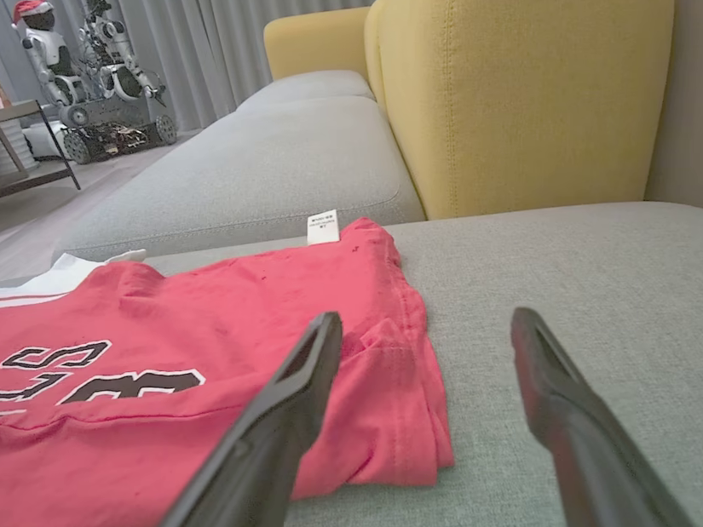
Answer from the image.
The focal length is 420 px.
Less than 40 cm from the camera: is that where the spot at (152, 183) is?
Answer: No.
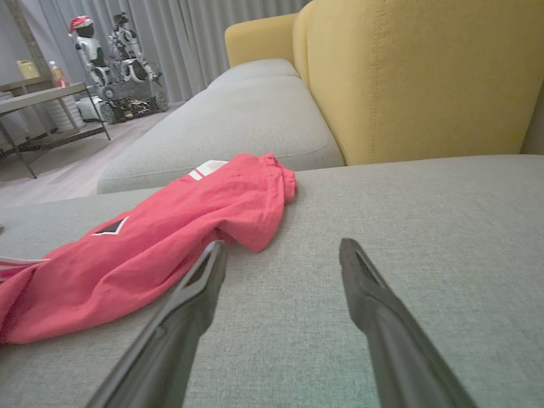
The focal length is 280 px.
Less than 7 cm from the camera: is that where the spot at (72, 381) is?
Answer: No.
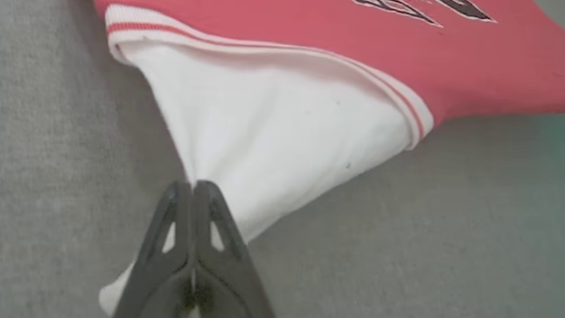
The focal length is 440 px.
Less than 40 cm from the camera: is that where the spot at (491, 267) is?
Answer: Yes.
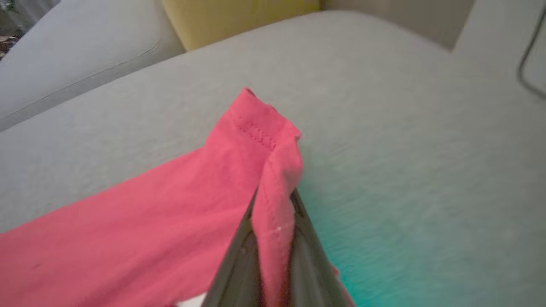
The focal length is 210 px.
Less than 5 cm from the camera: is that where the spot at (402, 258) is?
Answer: No.
